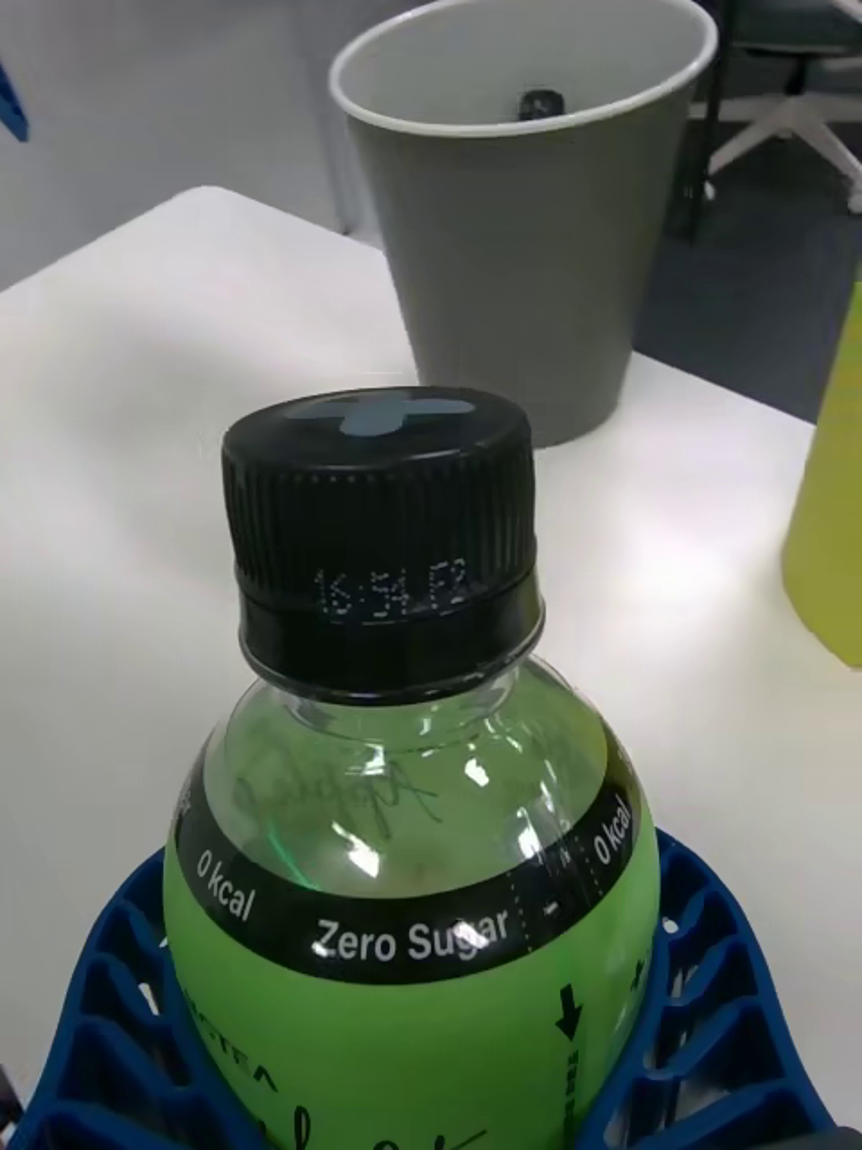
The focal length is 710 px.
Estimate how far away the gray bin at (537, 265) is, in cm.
40.8
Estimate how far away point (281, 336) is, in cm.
64.3
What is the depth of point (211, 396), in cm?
60.5
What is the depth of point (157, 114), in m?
1.552
